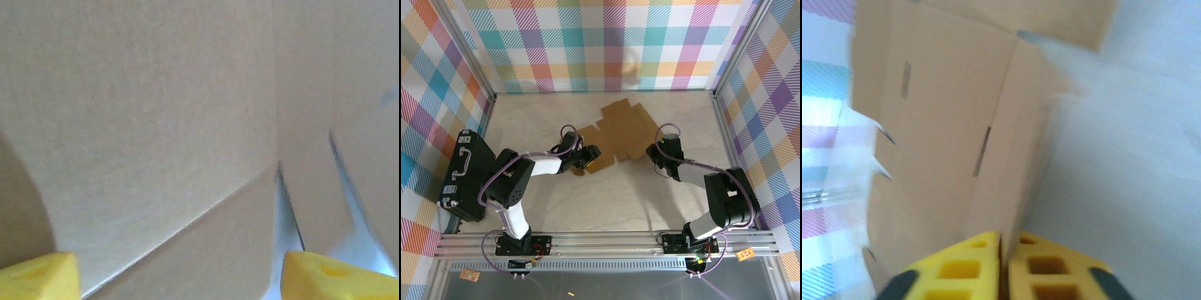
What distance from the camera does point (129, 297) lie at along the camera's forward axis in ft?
0.387

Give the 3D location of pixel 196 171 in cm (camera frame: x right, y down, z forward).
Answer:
(-0.1, 0.7, 13.1)

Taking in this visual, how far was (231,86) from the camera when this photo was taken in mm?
136

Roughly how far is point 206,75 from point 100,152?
45 mm

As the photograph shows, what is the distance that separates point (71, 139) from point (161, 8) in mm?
44

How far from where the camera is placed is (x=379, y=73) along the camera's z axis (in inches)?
9.74

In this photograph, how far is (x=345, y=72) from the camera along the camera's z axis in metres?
0.207

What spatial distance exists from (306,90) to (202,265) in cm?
9.0

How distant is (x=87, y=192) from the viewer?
0.099 m

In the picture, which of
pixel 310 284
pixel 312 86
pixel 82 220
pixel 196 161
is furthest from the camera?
pixel 312 86

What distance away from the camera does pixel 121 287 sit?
0.377 feet

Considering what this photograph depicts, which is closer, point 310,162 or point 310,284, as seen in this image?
point 310,284

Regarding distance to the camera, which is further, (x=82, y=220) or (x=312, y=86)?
(x=312, y=86)

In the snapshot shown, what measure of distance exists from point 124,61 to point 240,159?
0.217 feet

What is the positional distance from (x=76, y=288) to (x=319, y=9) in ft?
0.495

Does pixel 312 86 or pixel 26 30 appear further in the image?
pixel 312 86

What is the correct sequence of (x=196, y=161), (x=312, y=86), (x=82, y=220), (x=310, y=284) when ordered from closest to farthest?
(x=310, y=284), (x=82, y=220), (x=196, y=161), (x=312, y=86)

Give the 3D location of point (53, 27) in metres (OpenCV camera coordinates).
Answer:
(-0.033, -0.027, 0.083)

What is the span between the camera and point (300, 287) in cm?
8.4

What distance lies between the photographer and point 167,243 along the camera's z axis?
126mm

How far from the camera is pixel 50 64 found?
3.33 inches

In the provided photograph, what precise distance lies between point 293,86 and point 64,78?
0.356ft

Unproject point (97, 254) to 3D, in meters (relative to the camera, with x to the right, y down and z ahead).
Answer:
(-0.028, 0.028, 0.106)
